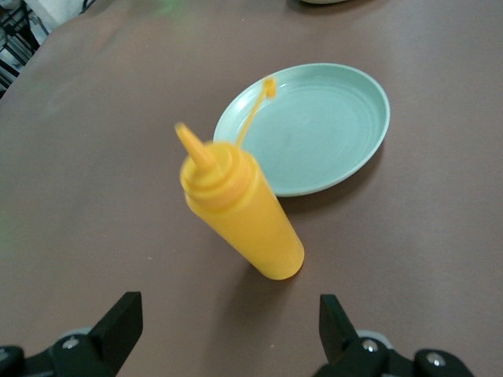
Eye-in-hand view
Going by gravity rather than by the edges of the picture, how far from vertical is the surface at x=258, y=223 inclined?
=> 1 deg
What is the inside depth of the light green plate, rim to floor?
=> 2.2 centimetres
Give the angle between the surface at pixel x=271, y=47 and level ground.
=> 0 deg
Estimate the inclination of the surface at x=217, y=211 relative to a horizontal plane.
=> 80 deg
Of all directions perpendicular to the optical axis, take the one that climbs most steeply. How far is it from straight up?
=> 51 deg
